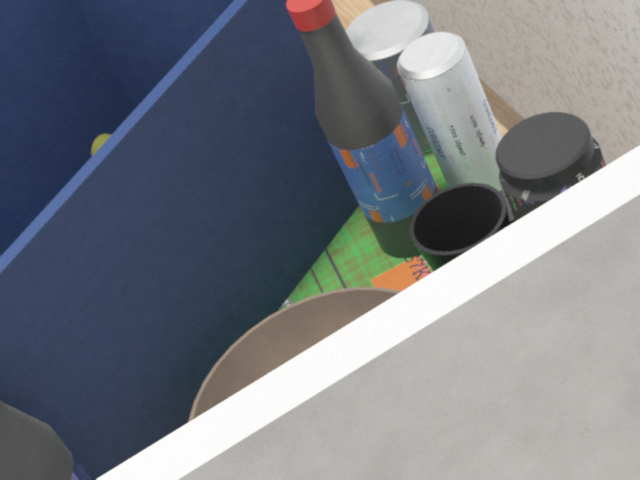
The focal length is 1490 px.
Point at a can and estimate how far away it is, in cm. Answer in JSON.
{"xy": [452, 108], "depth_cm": 110.0}
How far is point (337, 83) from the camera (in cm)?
105.0
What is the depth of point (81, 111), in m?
1.351
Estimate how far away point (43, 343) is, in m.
0.986
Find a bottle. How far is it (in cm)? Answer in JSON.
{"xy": [365, 128], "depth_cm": 106.4}
